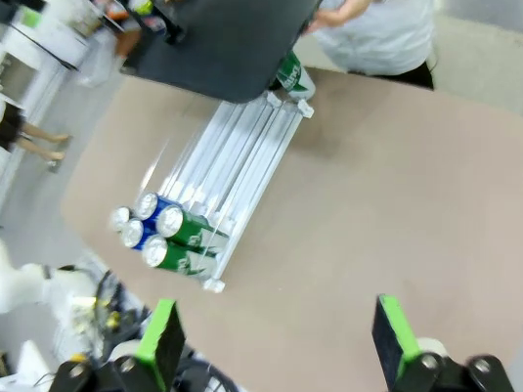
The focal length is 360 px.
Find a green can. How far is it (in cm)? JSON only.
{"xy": [182, 227], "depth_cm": 52.8}
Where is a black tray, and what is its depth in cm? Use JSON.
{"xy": [242, 17], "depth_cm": 55.3}
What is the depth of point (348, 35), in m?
0.763
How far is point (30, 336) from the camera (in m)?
2.369
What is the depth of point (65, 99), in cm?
330.1
